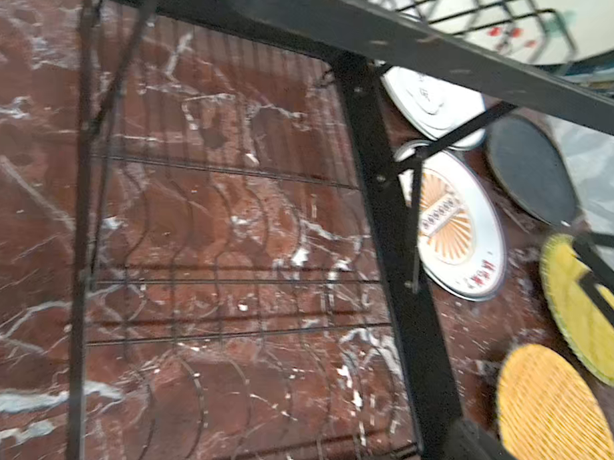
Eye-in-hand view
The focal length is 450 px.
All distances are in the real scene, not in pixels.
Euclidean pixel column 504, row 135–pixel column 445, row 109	11 centimetres.
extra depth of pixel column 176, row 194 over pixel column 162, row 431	6 centimetres.
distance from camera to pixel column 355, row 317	44 centimetres.
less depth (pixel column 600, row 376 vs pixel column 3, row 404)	Pixel column 3, row 404.
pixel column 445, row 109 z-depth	65 centimetres.
